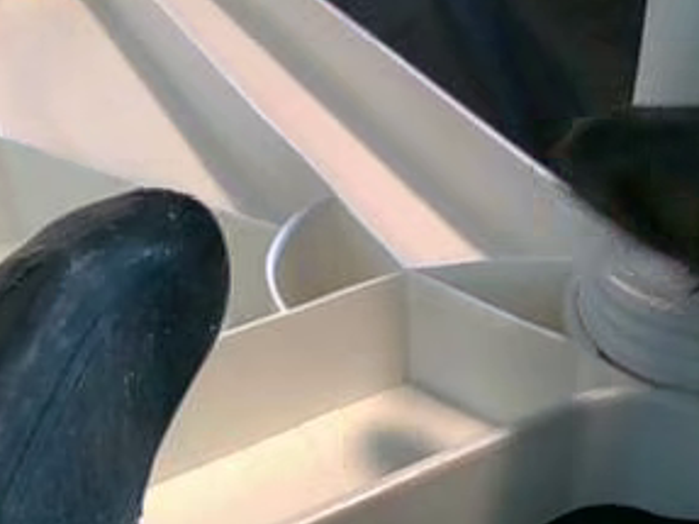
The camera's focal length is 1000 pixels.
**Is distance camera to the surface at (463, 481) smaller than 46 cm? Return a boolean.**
True

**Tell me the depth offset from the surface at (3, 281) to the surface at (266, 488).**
Approximately 12 cm

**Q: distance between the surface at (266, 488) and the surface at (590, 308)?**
Approximately 7 cm

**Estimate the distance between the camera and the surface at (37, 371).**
Approximately 7 cm

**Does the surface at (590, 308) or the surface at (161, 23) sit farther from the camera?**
The surface at (161, 23)

